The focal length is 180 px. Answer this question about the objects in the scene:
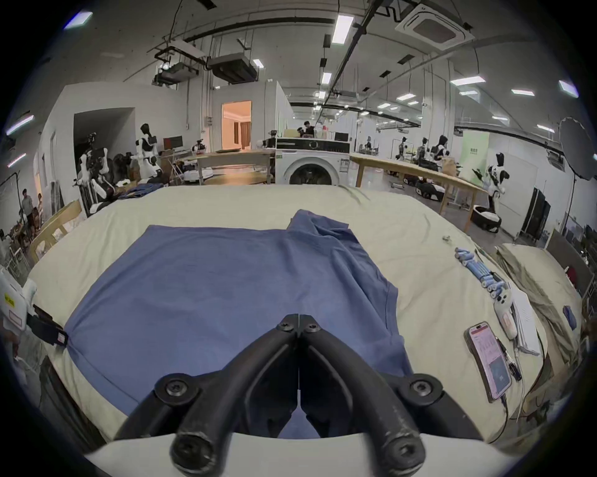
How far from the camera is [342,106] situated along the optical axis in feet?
20.387

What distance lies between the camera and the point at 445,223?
62.1 cm

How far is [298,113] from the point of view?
6548mm

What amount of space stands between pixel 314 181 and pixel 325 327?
4.362 ft

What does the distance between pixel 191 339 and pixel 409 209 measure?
0.899 meters

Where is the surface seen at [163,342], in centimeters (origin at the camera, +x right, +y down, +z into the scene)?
(-19.6, 15.0, 17.7)

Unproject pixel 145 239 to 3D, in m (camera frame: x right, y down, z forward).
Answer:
(-0.448, 0.003, 0.389)

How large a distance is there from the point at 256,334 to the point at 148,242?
1.362 feet

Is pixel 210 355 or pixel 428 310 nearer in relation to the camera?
pixel 210 355

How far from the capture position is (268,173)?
1624mm

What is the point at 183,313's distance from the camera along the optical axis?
22.7cm

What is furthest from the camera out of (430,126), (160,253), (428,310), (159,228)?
(430,126)

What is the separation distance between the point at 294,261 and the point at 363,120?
26.421ft

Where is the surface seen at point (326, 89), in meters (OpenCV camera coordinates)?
(1.206, -6.537, 5.865)

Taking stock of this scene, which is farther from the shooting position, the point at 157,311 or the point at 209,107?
the point at 209,107

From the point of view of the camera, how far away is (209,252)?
1.179 feet

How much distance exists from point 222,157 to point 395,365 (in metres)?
1.700

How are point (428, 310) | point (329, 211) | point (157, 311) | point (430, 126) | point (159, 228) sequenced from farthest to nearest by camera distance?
point (430, 126) > point (329, 211) > point (159, 228) > point (428, 310) > point (157, 311)

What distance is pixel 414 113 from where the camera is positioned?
5.474 m

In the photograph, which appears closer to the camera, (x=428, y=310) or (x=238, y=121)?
(x=428, y=310)

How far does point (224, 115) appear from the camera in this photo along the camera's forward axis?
5.052 meters

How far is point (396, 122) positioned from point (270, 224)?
8.538m

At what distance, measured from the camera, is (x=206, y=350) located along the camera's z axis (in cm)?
18.5
